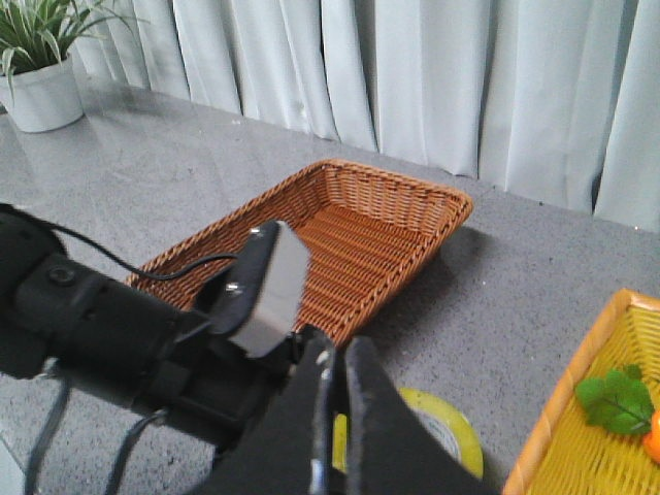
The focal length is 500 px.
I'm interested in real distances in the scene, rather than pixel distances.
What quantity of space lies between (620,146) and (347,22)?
39.5 cm

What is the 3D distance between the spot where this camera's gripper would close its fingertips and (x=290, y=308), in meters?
0.106

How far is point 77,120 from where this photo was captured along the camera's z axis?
1.134 m

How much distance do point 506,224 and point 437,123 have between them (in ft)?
0.595

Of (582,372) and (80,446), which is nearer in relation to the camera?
(582,372)

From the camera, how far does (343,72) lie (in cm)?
77.4

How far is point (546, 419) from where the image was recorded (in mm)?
337

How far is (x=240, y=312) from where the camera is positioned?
0.215m

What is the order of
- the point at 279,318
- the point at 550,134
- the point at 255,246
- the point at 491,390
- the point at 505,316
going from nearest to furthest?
the point at 279,318, the point at 255,246, the point at 491,390, the point at 505,316, the point at 550,134

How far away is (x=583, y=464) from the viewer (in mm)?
355

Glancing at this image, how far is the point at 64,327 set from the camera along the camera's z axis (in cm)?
22.4

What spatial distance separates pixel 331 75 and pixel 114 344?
2.131 ft

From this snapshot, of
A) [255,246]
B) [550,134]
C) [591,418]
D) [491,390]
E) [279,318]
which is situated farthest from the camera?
[550,134]

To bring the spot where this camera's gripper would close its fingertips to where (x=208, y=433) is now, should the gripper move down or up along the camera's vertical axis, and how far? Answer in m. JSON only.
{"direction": "down", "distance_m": 0.064}

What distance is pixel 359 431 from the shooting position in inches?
2.98

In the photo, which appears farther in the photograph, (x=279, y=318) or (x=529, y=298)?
(x=529, y=298)

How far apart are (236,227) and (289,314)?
1.280ft

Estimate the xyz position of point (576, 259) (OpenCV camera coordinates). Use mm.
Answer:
(269, 25, 563)

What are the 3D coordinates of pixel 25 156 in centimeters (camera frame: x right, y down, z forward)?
(-60.6, -15.8, 100.0)

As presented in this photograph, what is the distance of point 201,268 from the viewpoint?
0.570 meters

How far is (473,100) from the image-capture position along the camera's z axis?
26.20 inches

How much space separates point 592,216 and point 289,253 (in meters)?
0.517

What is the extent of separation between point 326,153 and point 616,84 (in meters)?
0.445

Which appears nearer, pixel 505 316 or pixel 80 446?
pixel 80 446

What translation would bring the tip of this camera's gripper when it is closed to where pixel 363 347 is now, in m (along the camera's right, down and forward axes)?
(0.005, -0.009, -0.013)

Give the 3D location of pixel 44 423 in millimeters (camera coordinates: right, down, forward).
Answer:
(-262, 169, 462)

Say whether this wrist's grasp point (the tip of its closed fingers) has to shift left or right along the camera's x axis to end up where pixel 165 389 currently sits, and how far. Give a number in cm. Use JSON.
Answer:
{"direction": "left", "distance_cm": 7.9}
